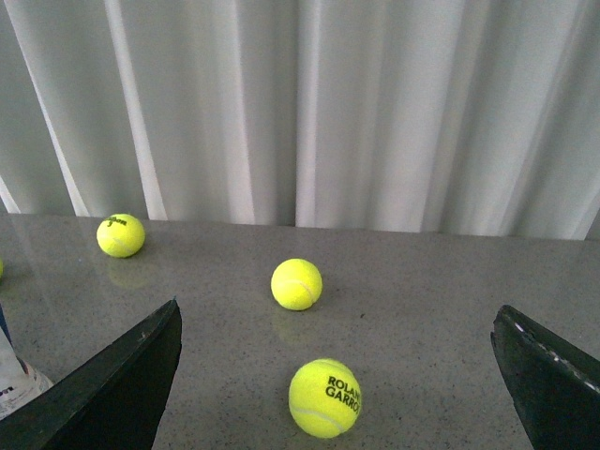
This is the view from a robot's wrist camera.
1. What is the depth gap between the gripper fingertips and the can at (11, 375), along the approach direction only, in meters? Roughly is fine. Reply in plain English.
The remaining forward travel before the fingers are even with the can at (11, 375) is 0.13 m.
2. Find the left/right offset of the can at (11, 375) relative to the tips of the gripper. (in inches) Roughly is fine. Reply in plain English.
Compared with the fingertips, the can at (11, 375) sits off to the side by 10 in left.
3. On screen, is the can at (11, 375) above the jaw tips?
No.
